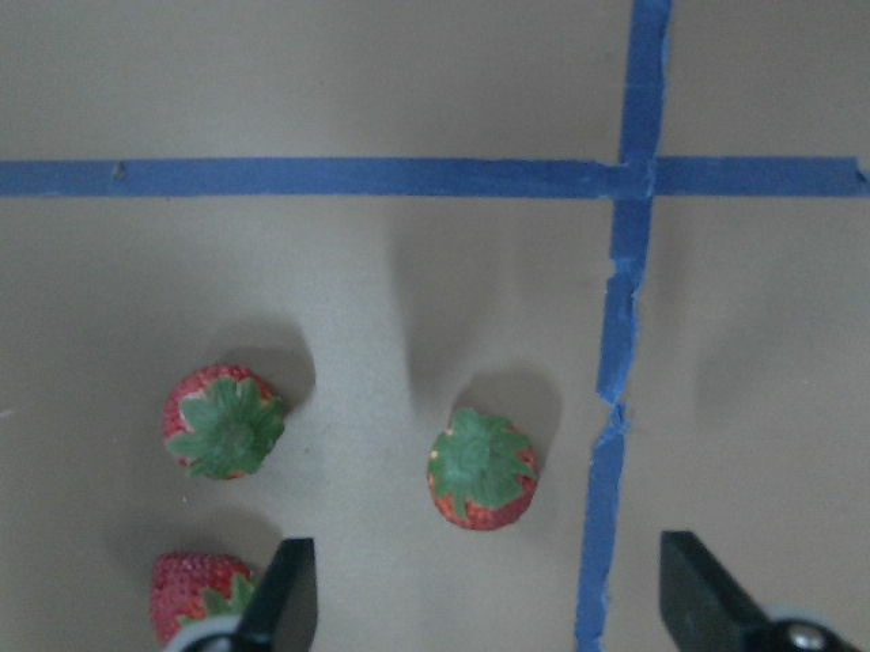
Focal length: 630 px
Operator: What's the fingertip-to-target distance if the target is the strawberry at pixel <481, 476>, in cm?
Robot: 2.0
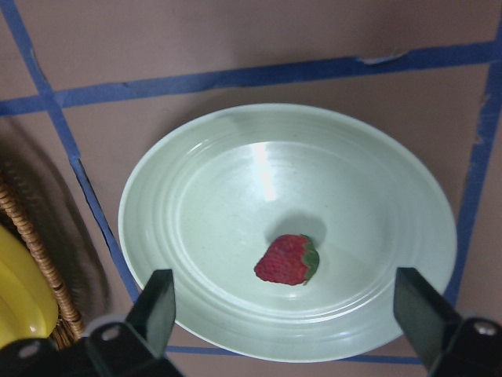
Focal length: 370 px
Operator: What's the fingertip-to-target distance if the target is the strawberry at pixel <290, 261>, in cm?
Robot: 5.3
